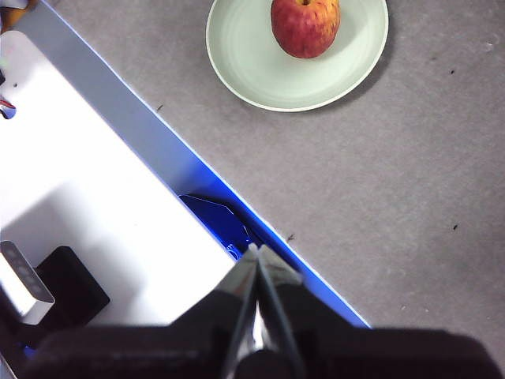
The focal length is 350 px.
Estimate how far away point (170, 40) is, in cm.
44.3
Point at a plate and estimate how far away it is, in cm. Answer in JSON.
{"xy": [252, 66], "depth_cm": 42.1}
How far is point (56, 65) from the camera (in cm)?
47.0
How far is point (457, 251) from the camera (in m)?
0.351
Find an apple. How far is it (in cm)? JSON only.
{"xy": [305, 26], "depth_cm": 34.8}
